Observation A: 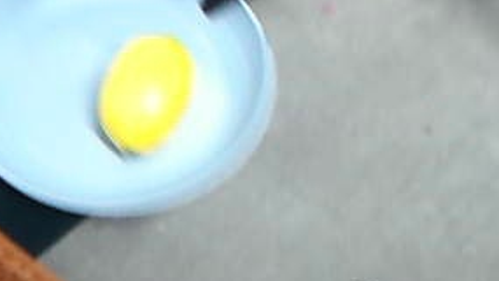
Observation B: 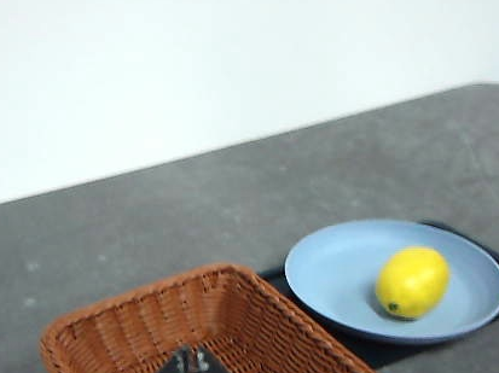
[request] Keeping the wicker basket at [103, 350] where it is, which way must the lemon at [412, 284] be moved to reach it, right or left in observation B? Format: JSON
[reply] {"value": "left"}
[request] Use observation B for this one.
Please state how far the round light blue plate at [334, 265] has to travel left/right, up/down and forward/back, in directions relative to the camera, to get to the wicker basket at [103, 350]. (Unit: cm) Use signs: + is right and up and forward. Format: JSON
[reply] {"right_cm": -22.5, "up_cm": -7.0, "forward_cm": -11.0}
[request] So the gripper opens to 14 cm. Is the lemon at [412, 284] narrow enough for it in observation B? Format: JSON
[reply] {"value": true}
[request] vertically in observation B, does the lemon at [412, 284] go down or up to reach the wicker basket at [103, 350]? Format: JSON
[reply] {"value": "down"}
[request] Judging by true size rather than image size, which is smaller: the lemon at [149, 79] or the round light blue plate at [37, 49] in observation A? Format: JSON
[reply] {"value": "lemon"}
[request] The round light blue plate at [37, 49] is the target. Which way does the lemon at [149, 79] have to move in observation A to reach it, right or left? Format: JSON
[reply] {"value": "left"}
